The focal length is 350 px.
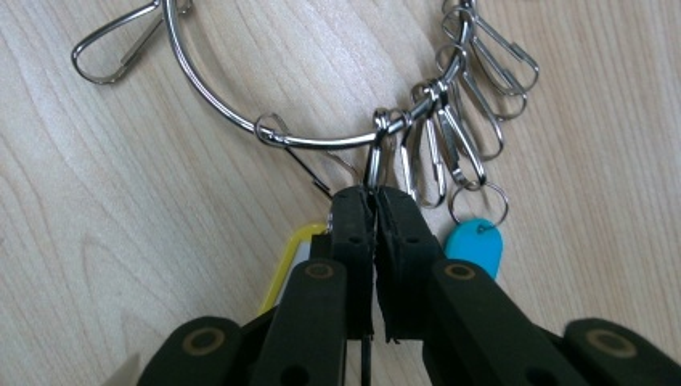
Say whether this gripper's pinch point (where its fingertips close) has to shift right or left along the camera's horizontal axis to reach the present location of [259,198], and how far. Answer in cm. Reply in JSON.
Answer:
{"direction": "left", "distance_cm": 3.5}

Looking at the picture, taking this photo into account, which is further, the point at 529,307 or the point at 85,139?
the point at 529,307

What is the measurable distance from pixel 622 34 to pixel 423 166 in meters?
0.08

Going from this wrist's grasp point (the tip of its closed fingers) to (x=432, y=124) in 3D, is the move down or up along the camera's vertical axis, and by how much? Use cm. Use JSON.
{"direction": "up", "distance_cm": 2.9}

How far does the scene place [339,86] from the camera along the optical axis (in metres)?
0.11

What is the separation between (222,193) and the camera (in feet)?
0.37

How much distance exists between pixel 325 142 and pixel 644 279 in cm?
13.1

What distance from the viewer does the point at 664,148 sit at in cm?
12.4

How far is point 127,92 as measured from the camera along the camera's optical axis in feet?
0.34

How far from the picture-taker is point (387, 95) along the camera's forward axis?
11.3cm

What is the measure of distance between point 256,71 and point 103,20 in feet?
0.15

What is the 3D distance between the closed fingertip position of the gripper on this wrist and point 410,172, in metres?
0.02

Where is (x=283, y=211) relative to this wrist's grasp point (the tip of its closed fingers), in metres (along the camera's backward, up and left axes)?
(-0.003, 0.000, 0.027)

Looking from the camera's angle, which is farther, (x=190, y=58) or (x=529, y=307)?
(x=529, y=307)

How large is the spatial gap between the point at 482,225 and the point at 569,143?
0.136 feet

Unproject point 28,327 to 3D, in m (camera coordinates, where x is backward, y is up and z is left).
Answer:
(-0.113, -0.044, 0.101)

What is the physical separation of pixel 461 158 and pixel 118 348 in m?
0.13

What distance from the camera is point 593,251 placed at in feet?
0.42

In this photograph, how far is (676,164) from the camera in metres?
0.12

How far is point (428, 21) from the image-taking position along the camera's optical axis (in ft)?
0.36

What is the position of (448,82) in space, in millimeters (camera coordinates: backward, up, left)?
(-113, 36, -35)

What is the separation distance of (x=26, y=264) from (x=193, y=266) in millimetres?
51

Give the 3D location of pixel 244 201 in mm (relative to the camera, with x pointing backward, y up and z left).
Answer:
(-113, -3, 31)

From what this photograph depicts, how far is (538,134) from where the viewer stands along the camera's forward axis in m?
0.12
